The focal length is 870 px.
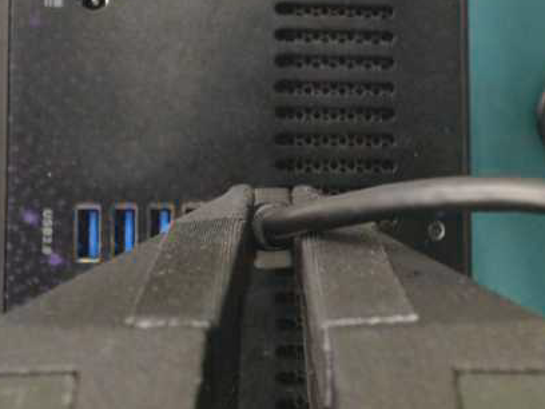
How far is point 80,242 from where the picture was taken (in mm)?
201

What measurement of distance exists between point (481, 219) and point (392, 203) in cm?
28.8

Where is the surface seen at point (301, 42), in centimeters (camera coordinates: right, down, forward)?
(0.7, -3.9, 20.9)

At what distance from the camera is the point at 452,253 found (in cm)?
21.1

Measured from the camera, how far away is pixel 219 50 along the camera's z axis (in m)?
0.21

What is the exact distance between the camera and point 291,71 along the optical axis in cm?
20.8

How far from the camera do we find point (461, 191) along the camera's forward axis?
12.2 cm

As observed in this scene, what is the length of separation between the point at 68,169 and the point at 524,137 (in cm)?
26.1

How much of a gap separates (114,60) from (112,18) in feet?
0.03

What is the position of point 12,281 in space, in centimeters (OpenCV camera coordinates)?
(-5.9, 1.7, 19.8)

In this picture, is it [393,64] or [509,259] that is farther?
[509,259]

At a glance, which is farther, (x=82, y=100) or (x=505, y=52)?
(x=505, y=52)

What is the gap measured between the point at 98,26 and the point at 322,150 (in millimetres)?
60

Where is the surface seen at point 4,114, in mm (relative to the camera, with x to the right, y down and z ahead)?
(-61, -21, 199)

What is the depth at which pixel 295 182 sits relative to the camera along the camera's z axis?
0.682 feet

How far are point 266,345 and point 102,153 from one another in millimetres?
59

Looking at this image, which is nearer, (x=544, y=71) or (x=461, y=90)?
(x=461, y=90)

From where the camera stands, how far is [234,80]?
0.676 ft

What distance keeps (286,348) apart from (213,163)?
47 millimetres

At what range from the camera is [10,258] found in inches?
7.81

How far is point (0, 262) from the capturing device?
0.20m
